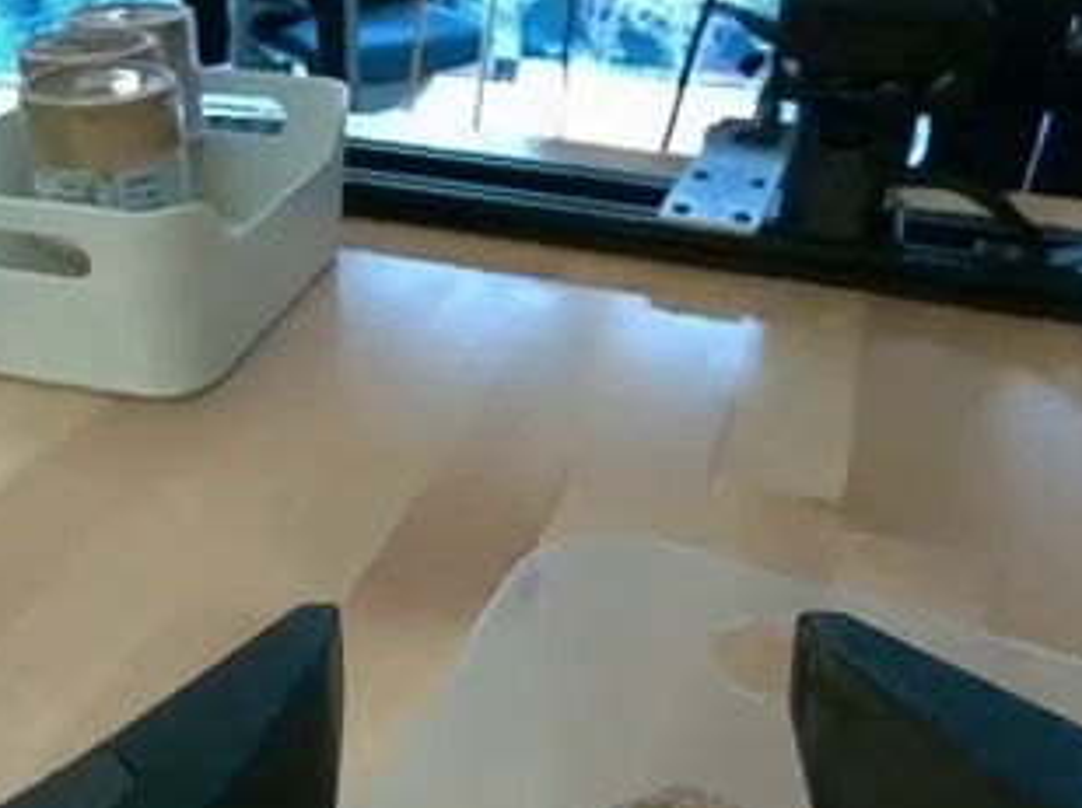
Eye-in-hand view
I'd like to know the width of the tan spice cylinder at x=103, y=117.
(A) 5.8 cm
(B) 18.5 cm
(C) 10.3 cm
(D) 33.1 cm
A
